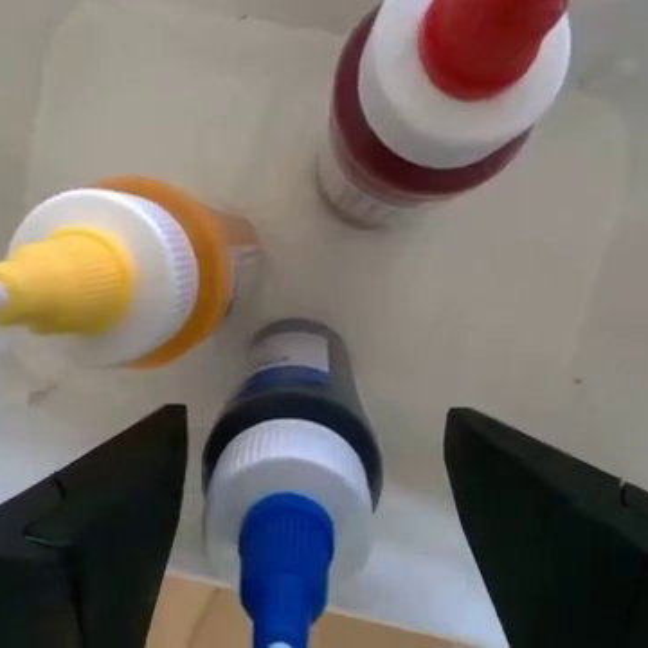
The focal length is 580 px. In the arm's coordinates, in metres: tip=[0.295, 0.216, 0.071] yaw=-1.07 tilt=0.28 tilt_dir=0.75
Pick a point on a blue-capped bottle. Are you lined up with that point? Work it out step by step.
Blue-capped bottle: at (294, 470)
Spot straight below the gripper: (314, 431)
Error right in the image ≈ -0.004 m
Error up in the image ≈ 0.000 m
Image right, in the arm's axes = (cos(yaw), sin(yaw)) = (cos(-1.07), sin(-1.07)) = (0.480, -0.877)
Image up, in the arm's axes = (-sin(yaw), cos(yaw)) = (0.877, 0.480)
Move = error right · image right + error up · image up = -0.004 · (0.480, -0.877) + 0.000 · (0.877, 0.480) = (-0.002, 0.004) m
New position = tip + move = (0.295, 0.216) + (-0.002, 0.004) = (0.293, 0.220) m
Length of the move = √((-0.002)² + 0.004²) = 0.004 m
Lined up (within 0.02 m)? 0.004 < 0.02, so yes
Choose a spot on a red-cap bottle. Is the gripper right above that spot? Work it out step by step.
Red-cap bottle: at (454, 63)
Spot straight below the gripper: (314, 431)
Error right in the image ≈ 0.017 m
Error up in the image ≈ 0.056 m
Image right, in the arm's axes = (cos(yaw), sin(yaw)) = (cos(-1.07), sin(-1.07)) = (0.480, -0.877)
Image up, in the arm's axes = (-sin(yaw), cos(yaw)) = (0.877, 0.480)
Move = error right · image right + error up · image up = 0.017 · (0.480, -0.877) + 0.056 · (0.877, 0.480) = (0.057, 0.012) m
New position = tip + move = (0.295, 0.216) + (0.057, 0.012) = (0.352, 0.228) m
Length of the move = √(0.057² + 0.012²) = 0.058 m
Lined up (within 0.02 m)? 0.058 ≥ 0.02, so no
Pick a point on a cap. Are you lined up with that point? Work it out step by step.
Cap: at (481, 35)
Spot straight below the gripper: (314, 431)
Error right in the image ≈ 0.019 m
Error up in the image ≈ 0.058 m
Image right, in the arm's axes = (cos(yaw), sin(yaw)) = (cos(-1.07), sin(-1.07)) = (0.480, -0.877)
Image up, in the arm's axes = (-sin(yaw), cos(yaw)) = (0.877, 0.480)
Move = error right · image right + error up · image up = 0.019 · (0.480, -0.877) + 0.058 · (0.877, 0.480) = (0.060, 0.011) m
New position = tip + move = (0.295, 0.216) + (0.060, 0.011) = (0.355, 0.227) m
Length of the move = √(0.060² + 0.011²) = 0.061 m
Lined up (within 0.02 m)? 0.061 ≥ 0.02, so no
